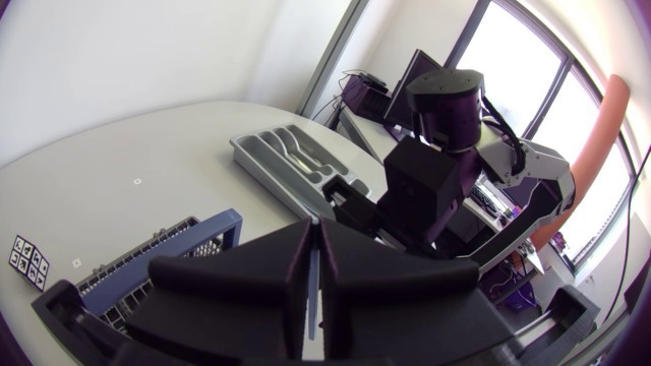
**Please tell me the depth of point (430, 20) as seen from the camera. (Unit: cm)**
I'd estimate 161.7 centimetres.

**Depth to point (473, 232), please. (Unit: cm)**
The depth is 186.3 centimetres.

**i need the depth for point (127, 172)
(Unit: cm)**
I'd say 39.1 centimetres.

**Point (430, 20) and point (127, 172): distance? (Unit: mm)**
Just about 2341 millimetres.

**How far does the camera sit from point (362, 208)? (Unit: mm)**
It's 174 millimetres away.

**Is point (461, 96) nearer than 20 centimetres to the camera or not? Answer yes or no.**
Yes

